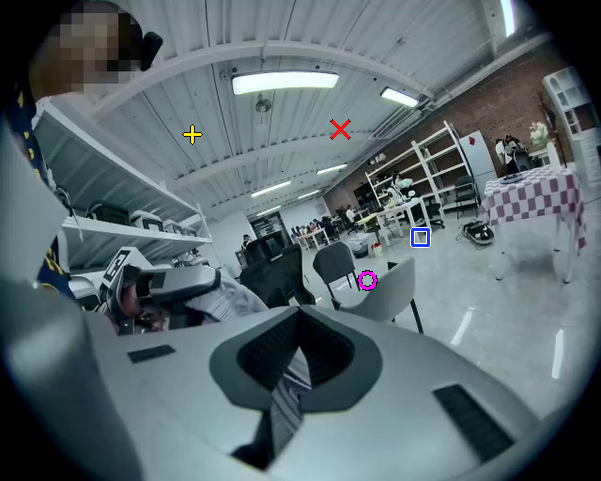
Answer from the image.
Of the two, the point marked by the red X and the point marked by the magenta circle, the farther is the point marked by the red X.
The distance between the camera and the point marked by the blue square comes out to 2.43 m.
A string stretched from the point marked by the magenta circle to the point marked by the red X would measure 3.56 m.
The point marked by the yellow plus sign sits 1.53 m from the camera.
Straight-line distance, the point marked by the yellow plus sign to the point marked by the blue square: 4.45 m.
